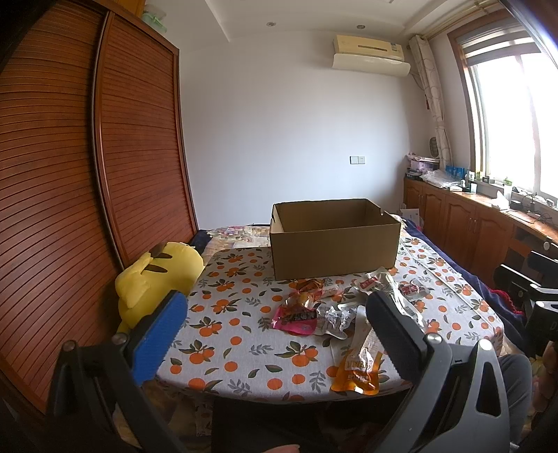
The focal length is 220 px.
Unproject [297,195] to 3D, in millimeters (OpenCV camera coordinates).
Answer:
(211, -380, 2249)

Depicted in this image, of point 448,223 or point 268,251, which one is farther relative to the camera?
point 448,223

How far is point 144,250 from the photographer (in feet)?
2.63

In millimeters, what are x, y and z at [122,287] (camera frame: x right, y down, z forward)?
(-476, 174, 514)

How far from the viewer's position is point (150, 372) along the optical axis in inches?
2.50

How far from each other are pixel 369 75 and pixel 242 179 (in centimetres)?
186.0

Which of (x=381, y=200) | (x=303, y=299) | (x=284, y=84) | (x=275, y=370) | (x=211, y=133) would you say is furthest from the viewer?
(x=381, y=200)

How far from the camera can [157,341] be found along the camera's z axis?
2.94 inches

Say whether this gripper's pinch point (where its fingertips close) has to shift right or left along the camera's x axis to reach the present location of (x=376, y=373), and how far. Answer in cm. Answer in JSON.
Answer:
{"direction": "right", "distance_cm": 13.8}

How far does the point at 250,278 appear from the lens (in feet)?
1.68

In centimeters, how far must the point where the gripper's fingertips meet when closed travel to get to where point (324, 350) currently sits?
23.7

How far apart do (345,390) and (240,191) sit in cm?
218.8

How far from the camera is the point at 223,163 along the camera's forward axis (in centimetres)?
214.1

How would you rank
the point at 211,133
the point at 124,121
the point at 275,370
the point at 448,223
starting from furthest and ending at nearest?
1. the point at 211,133
2. the point at 448,223
3. the point at 124,121
4. the point at 275,370

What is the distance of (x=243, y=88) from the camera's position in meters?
1.84

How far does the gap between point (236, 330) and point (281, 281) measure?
174 millimetres

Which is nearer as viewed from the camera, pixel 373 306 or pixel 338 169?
pixel 373 306

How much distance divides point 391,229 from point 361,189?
192.8 cm

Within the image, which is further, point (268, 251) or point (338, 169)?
point (338, 169)

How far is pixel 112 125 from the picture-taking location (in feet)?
1.84

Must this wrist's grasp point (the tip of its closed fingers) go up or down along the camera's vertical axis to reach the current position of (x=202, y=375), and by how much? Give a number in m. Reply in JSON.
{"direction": "down", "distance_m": 0.184}

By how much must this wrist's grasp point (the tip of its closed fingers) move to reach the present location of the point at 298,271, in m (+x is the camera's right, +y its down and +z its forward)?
(0.047, 0.058, 0.350)

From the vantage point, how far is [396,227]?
43.5 centimetres

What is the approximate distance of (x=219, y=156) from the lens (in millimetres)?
2112

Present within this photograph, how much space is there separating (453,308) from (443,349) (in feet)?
1.33

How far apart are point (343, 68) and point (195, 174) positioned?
1990 millimetres

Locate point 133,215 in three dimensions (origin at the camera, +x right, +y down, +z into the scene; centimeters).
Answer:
(-59.3, -6.4, 73.4)
